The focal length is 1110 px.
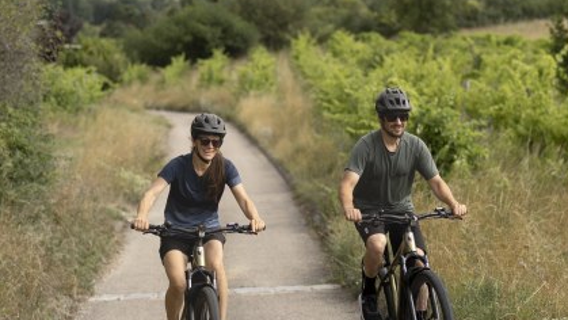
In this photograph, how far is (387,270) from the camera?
8.14 meters

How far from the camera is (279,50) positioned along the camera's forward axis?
74.2 metres

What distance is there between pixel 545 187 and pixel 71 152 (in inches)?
403

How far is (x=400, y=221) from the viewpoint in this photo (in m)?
7.85

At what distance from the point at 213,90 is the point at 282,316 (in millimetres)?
42840

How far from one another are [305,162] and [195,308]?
15.7 metres

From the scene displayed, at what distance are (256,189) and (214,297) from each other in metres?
14.6

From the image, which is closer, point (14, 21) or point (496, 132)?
point (14, 21)

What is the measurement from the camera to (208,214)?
26.1 ft

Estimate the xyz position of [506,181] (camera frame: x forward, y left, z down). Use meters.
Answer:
(13.44, -2.70, 0.26)

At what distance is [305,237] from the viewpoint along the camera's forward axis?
16.1 metres

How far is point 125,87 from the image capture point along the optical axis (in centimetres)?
6347

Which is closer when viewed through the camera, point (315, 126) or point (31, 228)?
point (31, 228)

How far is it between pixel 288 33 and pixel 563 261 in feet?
225

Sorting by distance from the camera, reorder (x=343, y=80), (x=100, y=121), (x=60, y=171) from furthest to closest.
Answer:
1. (x=100, y=121)
2. (x=343, y=80)
3. (x=60, y=171)

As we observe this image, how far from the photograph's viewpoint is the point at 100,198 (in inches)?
712

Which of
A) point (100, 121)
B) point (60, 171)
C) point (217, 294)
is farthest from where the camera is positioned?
point (100, 121)

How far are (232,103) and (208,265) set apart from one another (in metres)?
37.9

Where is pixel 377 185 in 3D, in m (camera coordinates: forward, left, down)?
(8.06, -0.68, 0.18)

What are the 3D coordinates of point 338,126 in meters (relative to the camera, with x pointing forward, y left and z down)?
(24.60, -1.20, -0.74)

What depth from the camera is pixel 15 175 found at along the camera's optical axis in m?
14.0

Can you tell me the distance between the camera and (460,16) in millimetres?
77482
